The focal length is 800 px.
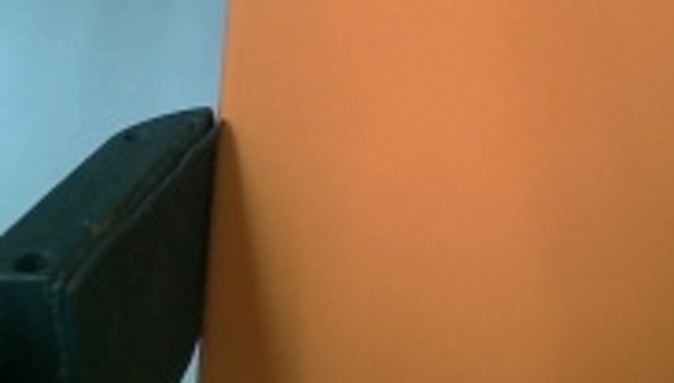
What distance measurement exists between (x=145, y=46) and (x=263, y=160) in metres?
0.199

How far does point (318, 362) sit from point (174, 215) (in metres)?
0.021

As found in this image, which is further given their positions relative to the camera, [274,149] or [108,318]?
[274,149]

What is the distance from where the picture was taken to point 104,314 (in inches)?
2.60

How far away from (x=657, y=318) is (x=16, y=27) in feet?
0.867

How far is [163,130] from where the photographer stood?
0.088 meters

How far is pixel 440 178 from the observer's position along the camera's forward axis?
0.279ft

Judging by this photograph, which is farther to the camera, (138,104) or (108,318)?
(138,104)

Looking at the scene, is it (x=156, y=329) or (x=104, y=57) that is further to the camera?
(x=104, y=57)

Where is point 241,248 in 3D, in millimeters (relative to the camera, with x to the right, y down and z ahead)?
(-10, 6, 88)

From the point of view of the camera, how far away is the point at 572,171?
0.083m

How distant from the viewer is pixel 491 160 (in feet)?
0.277

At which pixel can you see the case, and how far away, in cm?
[528, 149], 8.4 cm

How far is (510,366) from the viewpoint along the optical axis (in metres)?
0.082

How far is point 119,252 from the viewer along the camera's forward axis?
69 millimetres

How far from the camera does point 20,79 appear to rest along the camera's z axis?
0.923 ft

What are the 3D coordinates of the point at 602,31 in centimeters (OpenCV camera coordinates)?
(2.9, -1.8, 8.4)
